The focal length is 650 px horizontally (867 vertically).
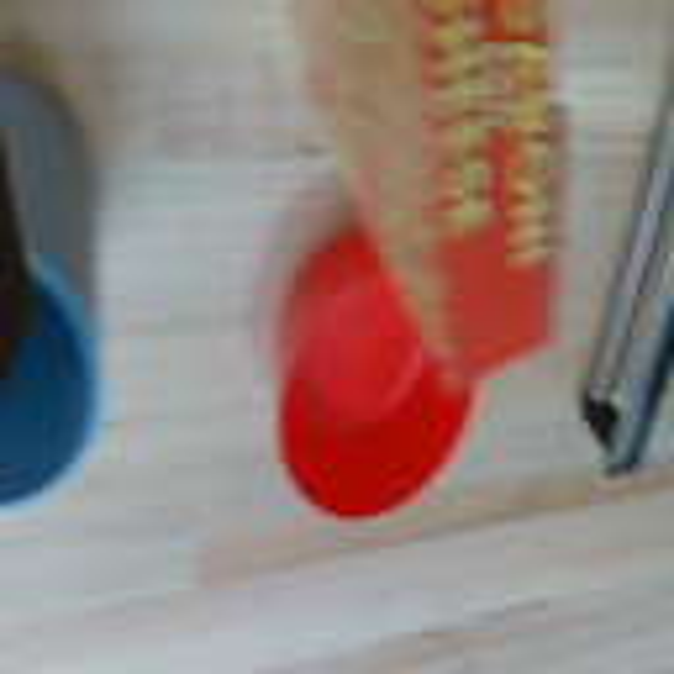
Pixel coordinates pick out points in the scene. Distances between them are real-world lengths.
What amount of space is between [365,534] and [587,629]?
0.267 meters

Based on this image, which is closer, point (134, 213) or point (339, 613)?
point (134, 213)

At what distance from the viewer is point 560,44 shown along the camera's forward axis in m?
0.345

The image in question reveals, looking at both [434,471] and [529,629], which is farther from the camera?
[529,629]

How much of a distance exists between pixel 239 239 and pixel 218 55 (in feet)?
0.234

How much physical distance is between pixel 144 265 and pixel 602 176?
0.265 metres

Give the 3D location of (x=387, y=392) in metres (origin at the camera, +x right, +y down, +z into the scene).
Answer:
(0.031, 0.027, 0.405)

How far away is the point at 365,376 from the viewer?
397mm

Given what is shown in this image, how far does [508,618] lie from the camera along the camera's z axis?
0.554m

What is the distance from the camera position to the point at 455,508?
1.560 feet

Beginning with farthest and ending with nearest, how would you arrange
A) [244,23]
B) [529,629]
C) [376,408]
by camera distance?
[529,629], [376,408], [244,23]

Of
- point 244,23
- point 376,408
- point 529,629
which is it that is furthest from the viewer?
point 529,629

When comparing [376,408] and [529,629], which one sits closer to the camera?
[376,408]

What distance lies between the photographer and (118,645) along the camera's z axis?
1.424ft

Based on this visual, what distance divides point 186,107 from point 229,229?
0.051 metres

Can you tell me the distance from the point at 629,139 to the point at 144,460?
31.5cm

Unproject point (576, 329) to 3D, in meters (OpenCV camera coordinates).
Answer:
(0.159, -0.003, 0.436)

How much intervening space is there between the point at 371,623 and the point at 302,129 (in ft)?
1.004

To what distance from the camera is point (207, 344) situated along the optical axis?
359 millimetres

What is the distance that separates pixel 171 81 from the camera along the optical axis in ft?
0.969

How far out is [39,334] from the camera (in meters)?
0.291

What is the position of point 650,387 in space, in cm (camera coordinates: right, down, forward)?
(20.3, 2.5, 42.7)

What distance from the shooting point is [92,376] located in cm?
23.6
